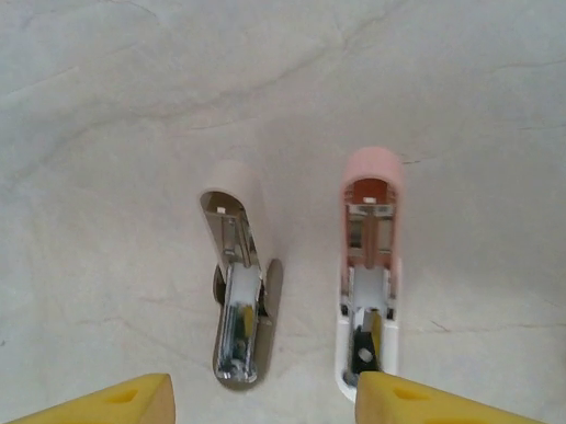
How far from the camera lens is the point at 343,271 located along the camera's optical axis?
0.608 ft

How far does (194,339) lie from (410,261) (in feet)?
0.38

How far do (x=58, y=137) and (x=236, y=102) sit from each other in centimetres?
11.7

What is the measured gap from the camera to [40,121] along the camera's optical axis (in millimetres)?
269

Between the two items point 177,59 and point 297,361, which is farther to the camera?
point 177,59

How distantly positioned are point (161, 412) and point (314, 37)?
21.2 centimetres

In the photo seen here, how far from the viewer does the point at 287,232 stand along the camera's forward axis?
0.22m

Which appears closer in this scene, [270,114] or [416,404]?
[416,404]

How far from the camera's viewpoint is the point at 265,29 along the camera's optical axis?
247 mm

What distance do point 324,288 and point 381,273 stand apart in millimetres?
36

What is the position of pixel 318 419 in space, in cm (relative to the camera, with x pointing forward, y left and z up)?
(19.9, -1.7, -9.8)

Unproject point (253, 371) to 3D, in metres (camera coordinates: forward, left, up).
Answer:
(0.196, 0.014, -0.075)

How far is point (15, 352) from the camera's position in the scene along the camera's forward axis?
9.43 inches

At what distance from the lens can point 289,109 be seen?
0.23 m

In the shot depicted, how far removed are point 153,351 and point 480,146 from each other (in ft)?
0.64

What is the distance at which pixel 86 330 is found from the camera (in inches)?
9.17

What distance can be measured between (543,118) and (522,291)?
0.263 ft

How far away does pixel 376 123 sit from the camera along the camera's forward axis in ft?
0.73

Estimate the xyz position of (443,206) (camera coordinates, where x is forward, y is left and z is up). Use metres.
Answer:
(0.207, -0.075, 0.002)

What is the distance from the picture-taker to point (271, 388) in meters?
0.21

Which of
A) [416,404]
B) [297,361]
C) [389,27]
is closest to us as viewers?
[416,404]

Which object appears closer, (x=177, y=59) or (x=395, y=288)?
(x=395, y=288)

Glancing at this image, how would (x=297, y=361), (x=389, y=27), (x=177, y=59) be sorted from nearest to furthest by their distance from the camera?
(x=297, y=361) → (x=389, y=27) → (x=177, y=59)
